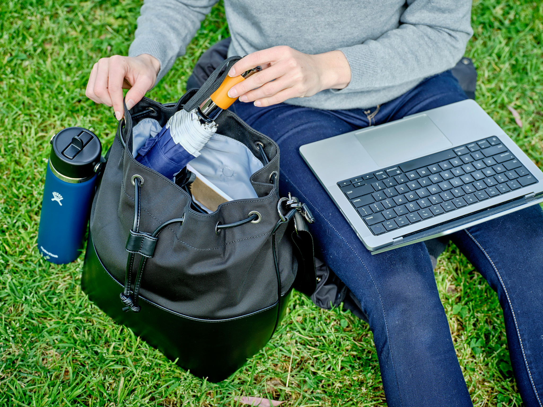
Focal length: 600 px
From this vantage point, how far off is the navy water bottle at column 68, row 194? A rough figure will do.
93 cm
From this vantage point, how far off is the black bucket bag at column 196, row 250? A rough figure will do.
78 cm
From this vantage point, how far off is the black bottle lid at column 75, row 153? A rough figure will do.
89 cm
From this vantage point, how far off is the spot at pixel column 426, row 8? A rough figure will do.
96 cm
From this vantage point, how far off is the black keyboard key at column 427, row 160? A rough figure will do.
94 cm
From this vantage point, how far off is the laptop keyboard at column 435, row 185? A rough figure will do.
91 cm
